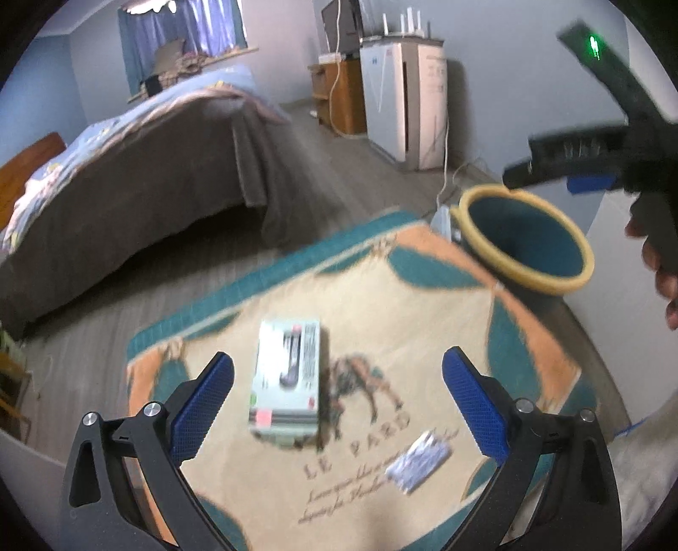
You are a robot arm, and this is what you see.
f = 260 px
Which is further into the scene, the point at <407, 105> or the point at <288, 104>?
point at <288, 104>
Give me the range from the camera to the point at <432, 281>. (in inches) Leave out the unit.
12.6
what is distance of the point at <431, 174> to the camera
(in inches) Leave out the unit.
39.8
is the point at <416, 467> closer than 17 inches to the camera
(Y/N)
Y
